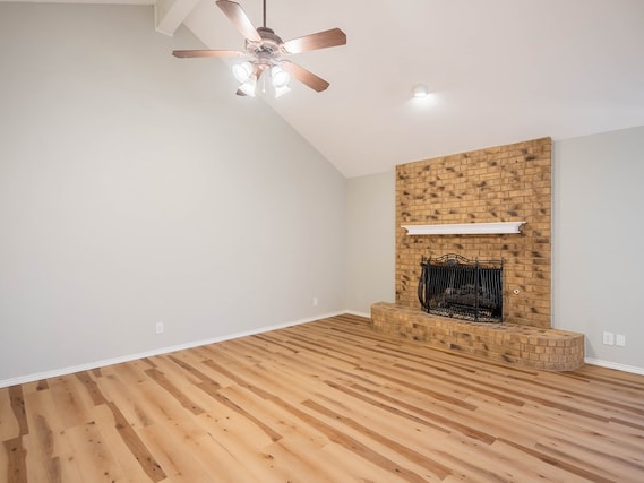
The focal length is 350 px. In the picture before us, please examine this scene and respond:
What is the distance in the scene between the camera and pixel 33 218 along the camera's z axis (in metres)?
3.19

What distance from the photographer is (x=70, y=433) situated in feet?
7.71

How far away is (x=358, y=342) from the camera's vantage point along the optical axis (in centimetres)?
455

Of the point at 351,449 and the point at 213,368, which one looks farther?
the point at 213,368

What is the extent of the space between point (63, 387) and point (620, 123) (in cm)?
586

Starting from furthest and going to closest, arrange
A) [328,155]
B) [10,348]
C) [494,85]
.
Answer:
[328,155], [494,85], [10,348]

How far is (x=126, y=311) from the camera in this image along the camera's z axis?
374 cm

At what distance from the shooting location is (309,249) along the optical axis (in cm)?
568

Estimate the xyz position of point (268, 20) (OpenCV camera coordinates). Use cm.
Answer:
(-58, -238, 378)

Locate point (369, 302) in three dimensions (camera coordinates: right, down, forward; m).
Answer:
(0.79, 1.02, 5.95)

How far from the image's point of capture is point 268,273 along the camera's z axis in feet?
16.7

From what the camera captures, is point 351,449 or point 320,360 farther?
point 320,360

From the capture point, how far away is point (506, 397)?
3003mm

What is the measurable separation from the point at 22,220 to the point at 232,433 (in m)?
2.72

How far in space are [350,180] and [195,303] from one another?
135 inches

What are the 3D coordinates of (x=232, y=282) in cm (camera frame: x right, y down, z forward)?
(-120, 54, 466)

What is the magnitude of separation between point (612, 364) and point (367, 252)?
3354 mm

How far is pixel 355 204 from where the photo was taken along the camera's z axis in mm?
6188

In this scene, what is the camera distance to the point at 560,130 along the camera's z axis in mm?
3937

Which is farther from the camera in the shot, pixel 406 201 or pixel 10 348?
pixel 406 201

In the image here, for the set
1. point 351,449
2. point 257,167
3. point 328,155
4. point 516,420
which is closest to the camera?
point 351,449

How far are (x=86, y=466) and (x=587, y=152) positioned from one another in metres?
5.14

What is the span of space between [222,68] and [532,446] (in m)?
4.93
